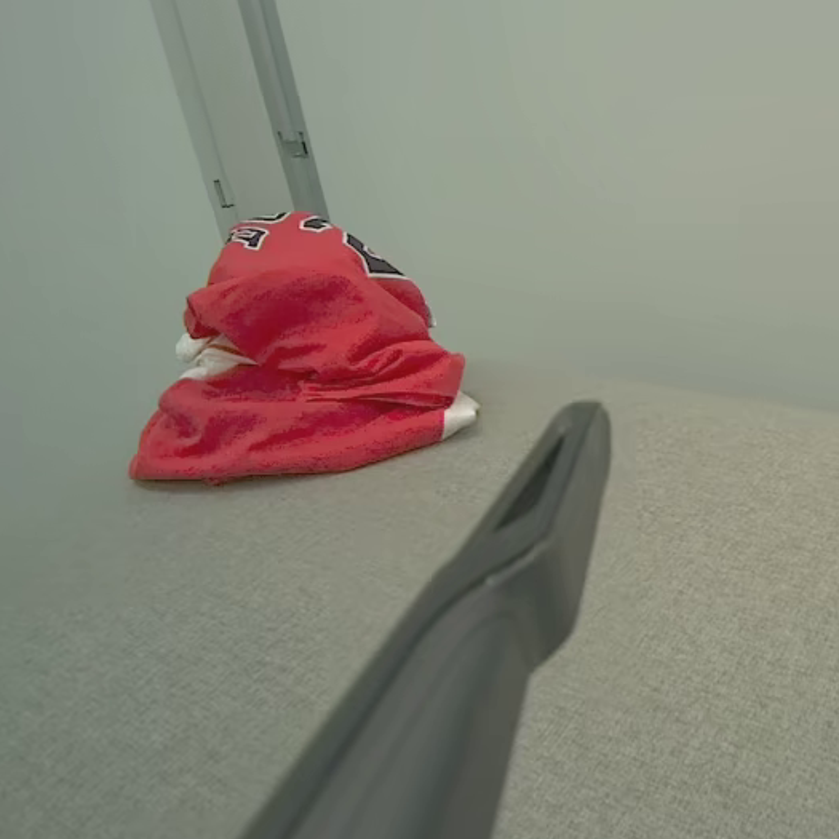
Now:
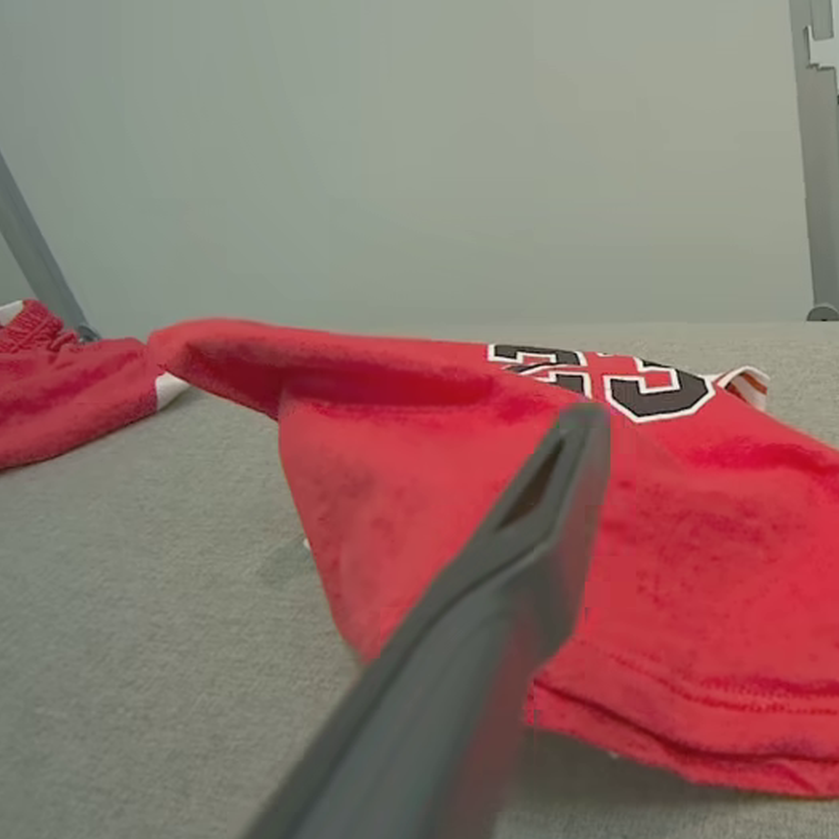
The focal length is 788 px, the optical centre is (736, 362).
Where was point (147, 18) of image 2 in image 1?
[464, 62]
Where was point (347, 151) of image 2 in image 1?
[617, 203]
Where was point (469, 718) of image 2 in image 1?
on the gripper
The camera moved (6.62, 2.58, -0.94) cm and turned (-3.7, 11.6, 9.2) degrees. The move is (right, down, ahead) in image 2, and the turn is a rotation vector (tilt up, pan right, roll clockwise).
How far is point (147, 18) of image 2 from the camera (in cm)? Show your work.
In image 1: (464, 62)
Lens distortion: too large to triangulate
Depth by eye ≈ 70.4 cm
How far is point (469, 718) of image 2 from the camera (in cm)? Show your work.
In image 1: it moves with the camera, so can't triangulate
Depth by eye ≈ 6.7 cm
